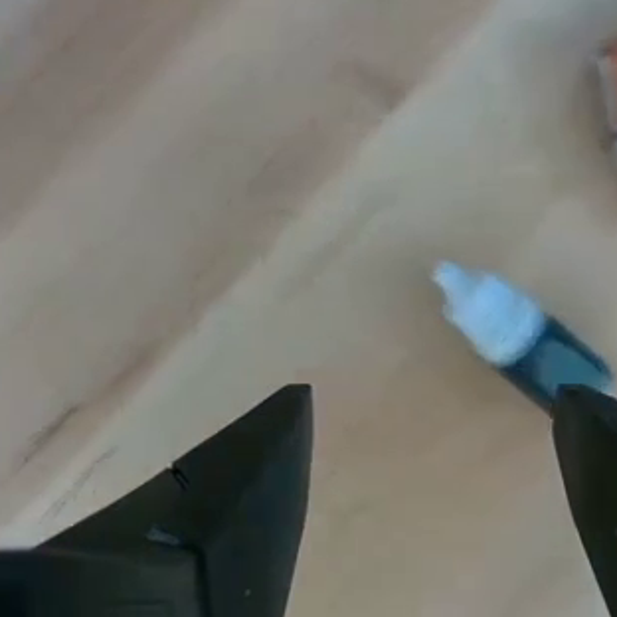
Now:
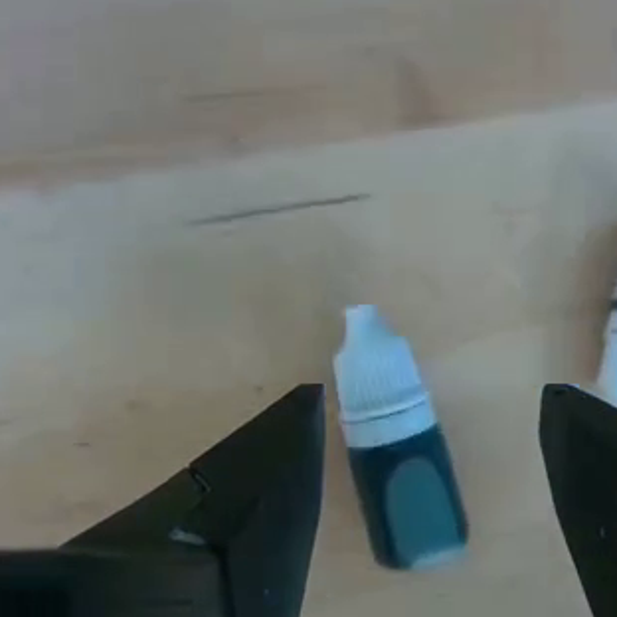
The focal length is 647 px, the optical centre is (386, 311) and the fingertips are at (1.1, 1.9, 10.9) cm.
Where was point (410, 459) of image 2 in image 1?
[541, 347]
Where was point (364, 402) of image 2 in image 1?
[489, 334]
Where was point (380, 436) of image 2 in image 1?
[513, 350]
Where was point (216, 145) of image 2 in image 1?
[269, 220]
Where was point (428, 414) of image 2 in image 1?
[533, 313]
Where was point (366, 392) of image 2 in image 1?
[486, 327]
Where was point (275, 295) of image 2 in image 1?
[381, 299]
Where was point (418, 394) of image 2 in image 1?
[521, 305]
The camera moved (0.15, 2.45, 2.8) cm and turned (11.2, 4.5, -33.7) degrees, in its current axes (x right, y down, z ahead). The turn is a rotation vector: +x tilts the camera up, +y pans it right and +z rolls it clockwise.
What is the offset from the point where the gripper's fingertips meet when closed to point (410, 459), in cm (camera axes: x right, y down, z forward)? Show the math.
Match in image 1: (541, 347)
Lens distortion: small
With the camera's turn undone = (541, 347) rotated by (-11.2, -4.5, 33.7) degrees = (412, 537)
Disparity in y = 537 - 459 = 78 px
Pixels from centre = 537 - 311 = 226 px
Depth = (focal length * move down - pixels from centre * move ahead) / disparity = (647 * 2.45 - 226 * 2.8) / 78 = (1585.15 - 632.8) / 78 = 952.35 / 78 = 12.2 cm
Right of the camera = (x - centre x) * depth / focal length = (410 - 386) * 12.2 / 647 = 0.5 cm
Down from the camera = (y - centre y) * depth / focal length = (459 - 311) * 12.2 / 647 = 2.8 cm
From the fingertips = (right, down, depth) - fingertips = (0.5, 2.8, 12.2) - (1.1, 1.9, 10.9) = (-0.6, 0.9, 1.3) cm
Between the fingers? maybe
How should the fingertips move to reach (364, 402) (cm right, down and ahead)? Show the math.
Match in image 1: (489, 334)
Lens distortion: small
With the camera's turn undone = (489, 334) rotated by (-11.2, -4.5, 33.7) degrees = (375, 496)
Disparity in y = 496 - 402 = 94 px
Pixels from centre = 496 - 311 = 185 px
Depth = (focal length * move down - pixels from centre * move ahead) / disparity = (647 * 2.45 - 185 * 2.8) / 94 = (1585.15 - 518) / 94 = 1067.15 / 94 = 11.4 cm
Right of the camera = (x - centre x) * depth / focal length = (364 - 386) * 11.4 / 647 = -0.4 cm
Down from the camera = (y - centre y) * depth / focal length = (402 - 311) * 11.4 / 647 = 1.6 cm
From the fingertips = (right, down, depth) - fingertips = (-0.4, 1.6, 11.4) - (1.1, 1.9, 10.9) = (-1.5, -0.3, 0.5) cm
Between the fingers? maybe
